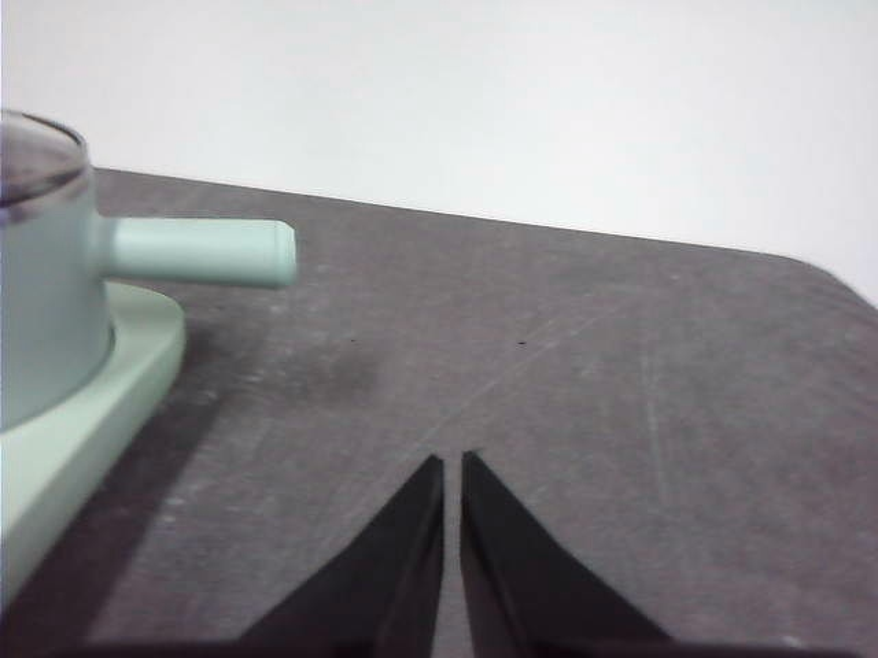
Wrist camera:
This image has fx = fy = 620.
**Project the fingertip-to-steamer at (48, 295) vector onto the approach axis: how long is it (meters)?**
0.123 meters

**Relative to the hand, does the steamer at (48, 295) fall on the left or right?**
left

